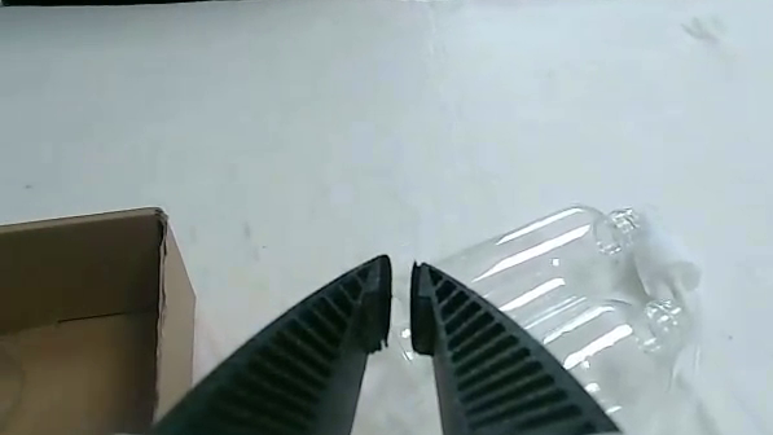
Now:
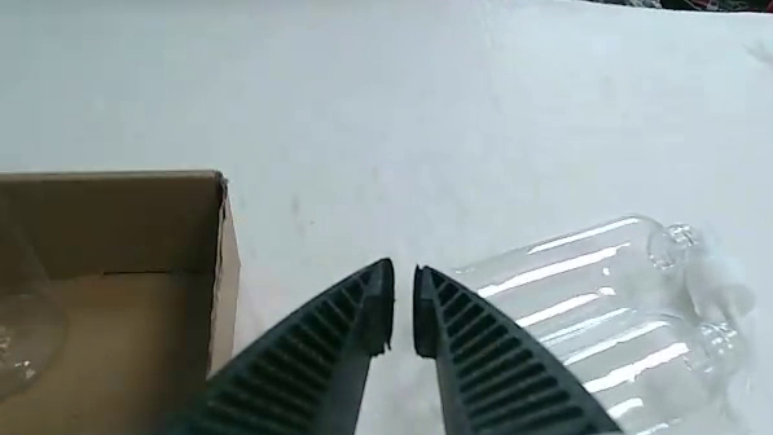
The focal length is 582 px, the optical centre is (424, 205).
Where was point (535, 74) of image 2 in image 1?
[478, 75]
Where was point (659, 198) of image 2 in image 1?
[604, 185]
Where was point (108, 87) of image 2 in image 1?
[52, 131]
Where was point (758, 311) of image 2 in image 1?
[702, 286]
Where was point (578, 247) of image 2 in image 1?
[527, 242]
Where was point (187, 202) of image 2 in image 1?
[128, 241]
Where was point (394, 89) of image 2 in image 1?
[339, 104]
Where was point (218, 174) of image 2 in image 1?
[158, 210]
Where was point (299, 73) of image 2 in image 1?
[244, 97]
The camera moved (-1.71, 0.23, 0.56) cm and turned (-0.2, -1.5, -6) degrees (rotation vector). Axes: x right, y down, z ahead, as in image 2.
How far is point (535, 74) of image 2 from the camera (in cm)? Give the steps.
In image 1: (478, 75)
Lens distortion: small
Without the rotation = (478, 75) rotated by (0.2, 1.5, 6) degrees = (507, 80)
Disparity in x = 507 − 535 = -28 px
Pixels from centre = 507 − 424 = 83 px
Depth = (focal length × move right − pixels from centre × move ahead) / disparity = (582 × (-1.71) − 83 × 0.56) / (-28) = (-995.22 − 46.48) / (-28) = -1041.7 / (-28) = 37.2 cm
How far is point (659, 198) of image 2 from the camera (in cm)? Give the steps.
In image 1: (604, 185)
Lens distortion: small
Without the rotation = (604, 185) rotated by (0.2, 1.5, 6) degrees = (622, 203)
Disparity in x = 622 − 659 = -37 px
Pixels from centre = 622 − 424 = 198 px
Depth = (focal length × move right − pixels from centre × move ahead) / disparity = (582 × (-1.71) − 198 × 0.56) / (-37) = (-995.22 − 110.88) / (-37) = -1106.1 / (-37) = 29.9 cm
